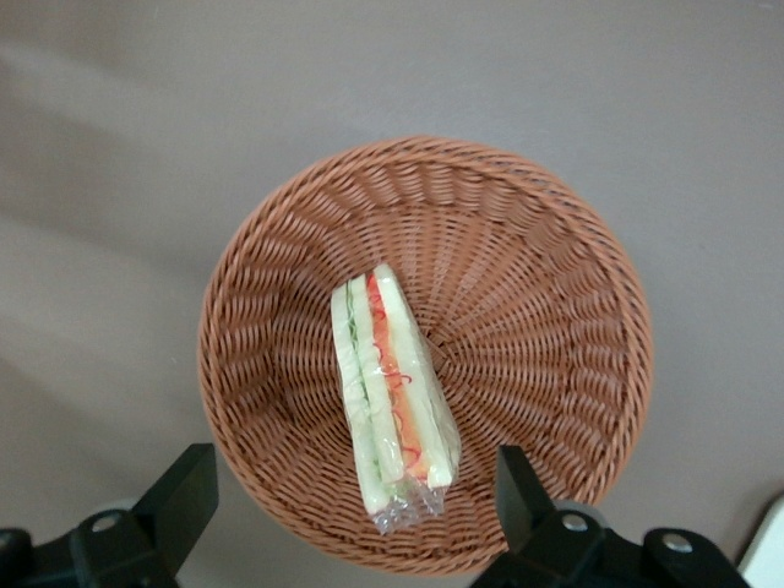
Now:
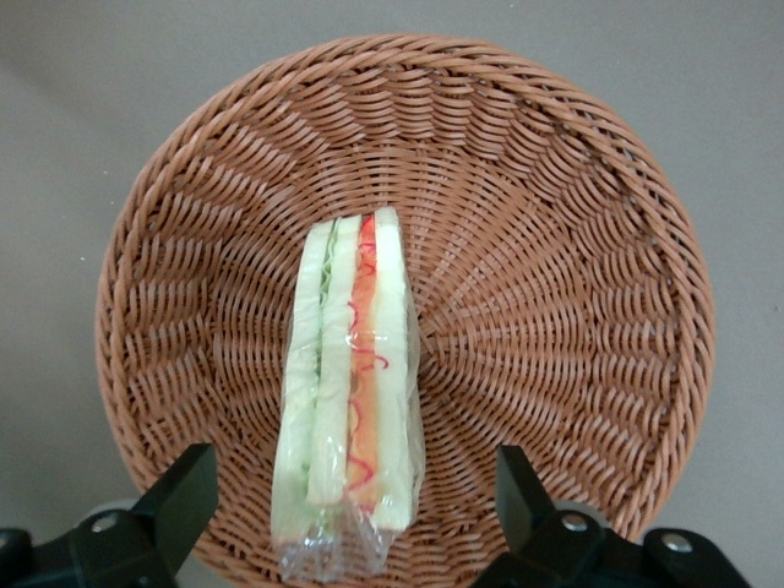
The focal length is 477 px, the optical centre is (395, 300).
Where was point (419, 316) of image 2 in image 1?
[429, 333]
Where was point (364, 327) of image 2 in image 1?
[388, 358]
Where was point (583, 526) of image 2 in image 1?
on the gripper
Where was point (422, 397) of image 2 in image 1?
[447, 392]
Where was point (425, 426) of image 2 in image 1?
[458, 412]
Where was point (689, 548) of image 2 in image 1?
on the gripper
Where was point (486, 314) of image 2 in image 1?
[478, 317]
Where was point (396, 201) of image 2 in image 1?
[387, 254]
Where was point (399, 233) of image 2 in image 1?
[395, 282]
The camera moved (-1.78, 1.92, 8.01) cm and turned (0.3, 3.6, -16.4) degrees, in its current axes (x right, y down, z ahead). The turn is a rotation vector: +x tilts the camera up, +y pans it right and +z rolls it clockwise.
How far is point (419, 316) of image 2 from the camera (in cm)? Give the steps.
In image 1: (429, 333)
Lens distortion: small
Without the rotation = (429, 333) rotated by (-0.3, -3.6, 16.4) degrees = (388, 339)
Disparity in x = 388 - 419 = -31 px
Pixels from centre = 388 - 395 = -7 px
Depth = (focal length · move right - pixels from centre · move ahead) / disparity = (477 · (-1.78) - (-7) · 8.01) / (-31) = (-849.06 - (-56.07)) / (-31) = -792.99 / (-31) = 25.6 cm
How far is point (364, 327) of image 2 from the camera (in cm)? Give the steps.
In image 1: (388, 358)
Lens distortion: small
Without the rotation = (388, 358) rotated by (-0.3, -3.6, 16.4) degrees = (342, 352)
Disparity in y = 352 - 327 = 25 px
Pixels from centre = 352 - 300 = 52 px
Depth = (focal length · move down - pixels from centre · move ahead) / disparity = (477 · 1.92 - 52 · 8.01) / 25 = (915.84 - 416.52) / 25 = 499.32 / 25 = 20.0 cm
